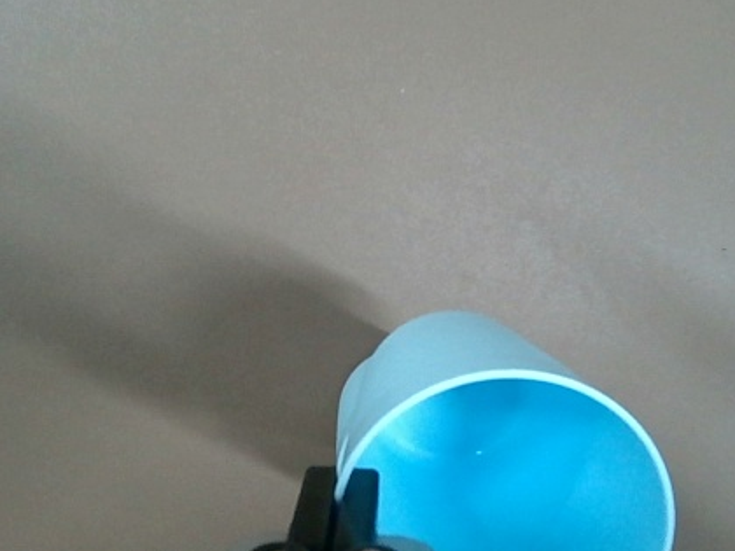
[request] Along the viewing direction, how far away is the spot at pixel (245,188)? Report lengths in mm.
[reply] About 292 millimetres from the camera.
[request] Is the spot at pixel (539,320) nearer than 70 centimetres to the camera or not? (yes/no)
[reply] yes
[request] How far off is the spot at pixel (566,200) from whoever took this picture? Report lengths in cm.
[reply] 31.4 centimetres, roughly.
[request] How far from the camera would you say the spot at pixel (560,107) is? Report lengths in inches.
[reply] About 12.1 inches from the camera.
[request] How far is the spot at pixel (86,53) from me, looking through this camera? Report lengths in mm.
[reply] The depth is 276 millimetres.
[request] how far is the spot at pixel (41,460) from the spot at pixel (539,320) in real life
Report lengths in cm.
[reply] About 23.0 centimetres, straight-line.
